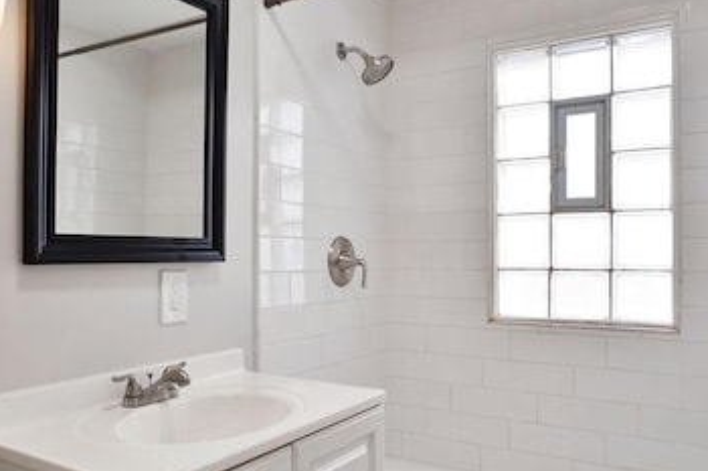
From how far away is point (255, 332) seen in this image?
1965 millimetres

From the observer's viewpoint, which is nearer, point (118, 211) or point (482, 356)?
point (118, 211)

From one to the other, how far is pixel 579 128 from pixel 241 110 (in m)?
1.33

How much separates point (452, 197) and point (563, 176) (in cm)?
45

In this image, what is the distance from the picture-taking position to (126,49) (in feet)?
5.08

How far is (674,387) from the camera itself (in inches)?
86.3

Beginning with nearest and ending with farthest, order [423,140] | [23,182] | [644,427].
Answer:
1. [23,182]
2. [644,427]
3. [423,140]

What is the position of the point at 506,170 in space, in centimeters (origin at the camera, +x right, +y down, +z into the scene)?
(63, -27, 255)

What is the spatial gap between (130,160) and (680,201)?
1.86 m

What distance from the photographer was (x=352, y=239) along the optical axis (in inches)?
99.3

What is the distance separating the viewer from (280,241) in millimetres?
2087

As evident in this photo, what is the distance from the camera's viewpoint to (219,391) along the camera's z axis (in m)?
1.59

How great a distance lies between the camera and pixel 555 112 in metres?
2.45

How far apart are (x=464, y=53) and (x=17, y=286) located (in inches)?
79.1

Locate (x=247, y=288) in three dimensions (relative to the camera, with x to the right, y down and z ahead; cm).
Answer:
(-35, 18, 195)

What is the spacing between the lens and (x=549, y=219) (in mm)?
2463

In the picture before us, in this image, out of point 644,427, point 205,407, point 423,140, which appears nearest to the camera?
point 205,407

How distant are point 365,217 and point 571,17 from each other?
112 centimetres

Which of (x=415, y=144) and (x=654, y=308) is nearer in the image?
(x=654, y=308)

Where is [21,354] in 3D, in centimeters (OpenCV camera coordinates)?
(-74, 26, 127)

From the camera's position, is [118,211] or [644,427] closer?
[118,211]

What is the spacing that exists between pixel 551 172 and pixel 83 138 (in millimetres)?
1769

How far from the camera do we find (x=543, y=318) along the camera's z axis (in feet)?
7.90
